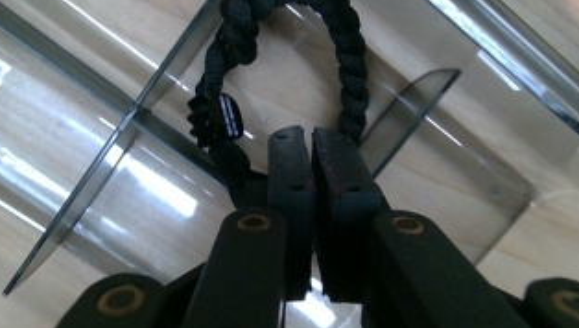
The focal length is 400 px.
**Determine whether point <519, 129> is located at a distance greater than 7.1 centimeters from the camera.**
yes

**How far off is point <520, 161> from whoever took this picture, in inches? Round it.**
5

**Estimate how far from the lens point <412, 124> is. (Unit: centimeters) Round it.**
12

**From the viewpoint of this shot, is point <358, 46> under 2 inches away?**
no

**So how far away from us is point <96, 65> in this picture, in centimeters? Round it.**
12

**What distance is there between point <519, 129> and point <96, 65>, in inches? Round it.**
5

